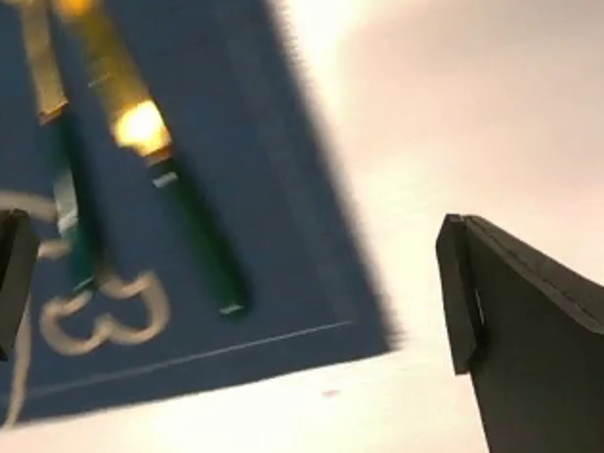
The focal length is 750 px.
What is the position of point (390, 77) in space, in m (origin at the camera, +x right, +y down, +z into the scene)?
(0.037, -0.062, 0.309)

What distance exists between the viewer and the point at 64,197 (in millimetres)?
352

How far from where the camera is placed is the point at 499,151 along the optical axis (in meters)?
0.31

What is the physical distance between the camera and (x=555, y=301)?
102 millimetres

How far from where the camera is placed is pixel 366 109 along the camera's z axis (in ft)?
1.03

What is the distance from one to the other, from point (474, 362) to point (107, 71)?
0.792ft

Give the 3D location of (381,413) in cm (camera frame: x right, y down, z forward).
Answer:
(3.6, 8.5, 36.1)

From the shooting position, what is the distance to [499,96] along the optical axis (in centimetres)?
30.4

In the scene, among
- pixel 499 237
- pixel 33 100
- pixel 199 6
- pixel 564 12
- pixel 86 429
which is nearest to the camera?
pixel 499 237

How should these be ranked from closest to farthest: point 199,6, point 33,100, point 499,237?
point 499,237
point 199,6
point 33,100

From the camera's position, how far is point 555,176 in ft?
1.02

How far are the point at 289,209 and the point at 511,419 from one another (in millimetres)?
220

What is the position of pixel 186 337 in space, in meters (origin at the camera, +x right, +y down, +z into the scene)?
(-0.055, 0.052, 0.364)

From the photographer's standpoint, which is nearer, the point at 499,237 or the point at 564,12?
the point at 499,237

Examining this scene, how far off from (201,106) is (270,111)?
0.03 meters

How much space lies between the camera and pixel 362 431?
36.6 cm

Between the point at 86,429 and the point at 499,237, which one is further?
the point at 86,429

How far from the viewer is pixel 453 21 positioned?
298 mm

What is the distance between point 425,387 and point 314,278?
0.07 meters

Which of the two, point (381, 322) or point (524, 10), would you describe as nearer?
point (524, 10)

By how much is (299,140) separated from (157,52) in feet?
0.24

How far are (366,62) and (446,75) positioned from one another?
0.03 metres

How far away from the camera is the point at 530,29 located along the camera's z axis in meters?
0.29
